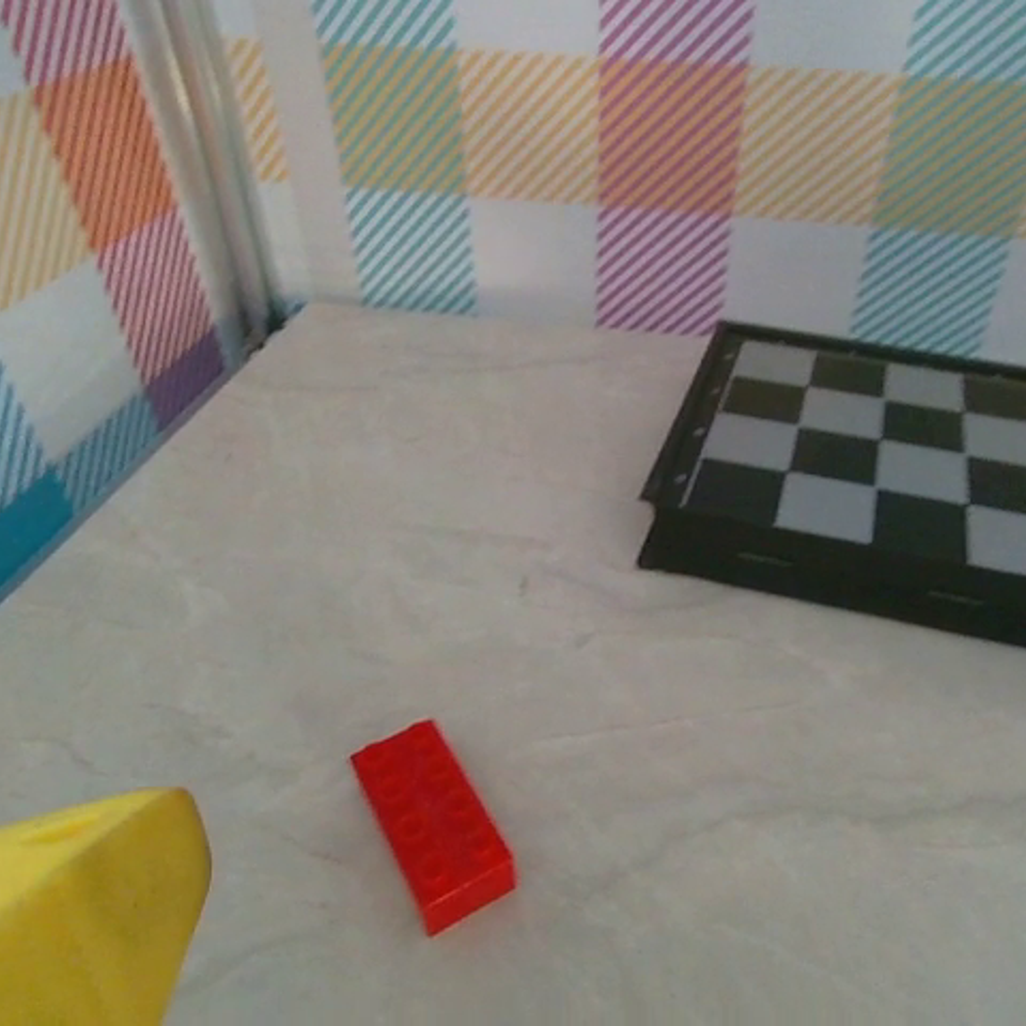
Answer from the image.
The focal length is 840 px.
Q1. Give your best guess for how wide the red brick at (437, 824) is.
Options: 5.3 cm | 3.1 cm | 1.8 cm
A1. 3.1 cm

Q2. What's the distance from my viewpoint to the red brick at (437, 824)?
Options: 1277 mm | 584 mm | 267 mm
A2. 267 mm

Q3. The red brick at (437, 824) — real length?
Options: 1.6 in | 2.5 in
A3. 2.5 in

